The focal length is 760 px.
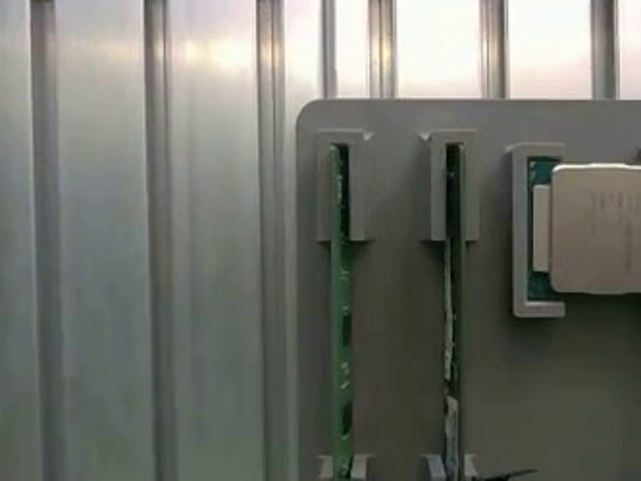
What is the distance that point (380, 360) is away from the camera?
10.28 inches

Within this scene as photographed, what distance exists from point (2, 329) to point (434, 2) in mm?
192

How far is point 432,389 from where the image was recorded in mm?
259

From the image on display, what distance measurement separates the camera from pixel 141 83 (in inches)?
10.88

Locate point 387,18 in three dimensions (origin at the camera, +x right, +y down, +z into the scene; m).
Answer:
(0.025, -0.080, 0.275)

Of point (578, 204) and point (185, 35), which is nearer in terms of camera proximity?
point (578, 204)

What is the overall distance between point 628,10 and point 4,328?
0.251 m

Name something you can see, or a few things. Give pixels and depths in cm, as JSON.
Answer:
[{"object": "grey holder", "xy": [588, 428], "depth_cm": 25.6}, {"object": "processor chip", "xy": [609, 229], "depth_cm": 24.3}, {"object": "ram", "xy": [451, 299], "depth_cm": 24.6}]

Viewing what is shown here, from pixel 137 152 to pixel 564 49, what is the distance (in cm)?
15.7

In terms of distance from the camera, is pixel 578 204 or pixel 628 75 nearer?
pixel 578 204

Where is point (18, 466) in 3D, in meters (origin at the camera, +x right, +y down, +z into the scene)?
(-0.107, 0.081, 0.277)

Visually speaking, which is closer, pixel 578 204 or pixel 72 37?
pixel 578 204

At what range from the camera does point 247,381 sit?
272mm

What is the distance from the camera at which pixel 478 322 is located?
259 millimetres

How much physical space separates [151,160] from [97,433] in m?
0.099

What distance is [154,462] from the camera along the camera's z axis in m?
0.274

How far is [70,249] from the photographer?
0.277 metres

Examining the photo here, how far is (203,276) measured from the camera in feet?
0.899
